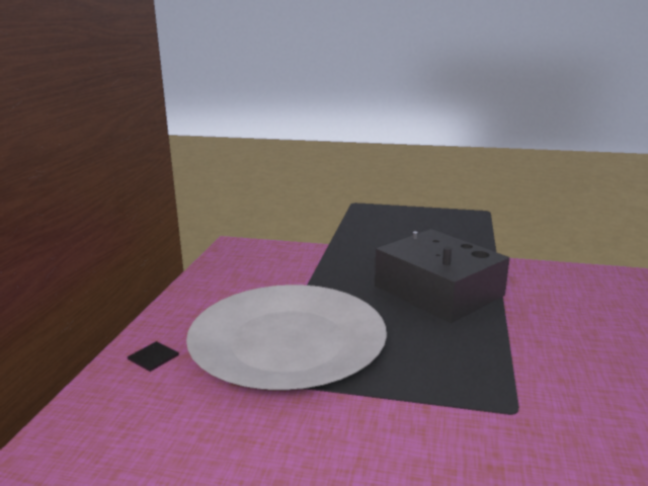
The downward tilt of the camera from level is 22 deg.
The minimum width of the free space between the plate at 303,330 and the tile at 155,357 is 2.1 centimetres.
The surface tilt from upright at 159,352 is 90 deg.
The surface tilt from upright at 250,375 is 74 deg.
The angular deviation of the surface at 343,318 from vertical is 73 deg.
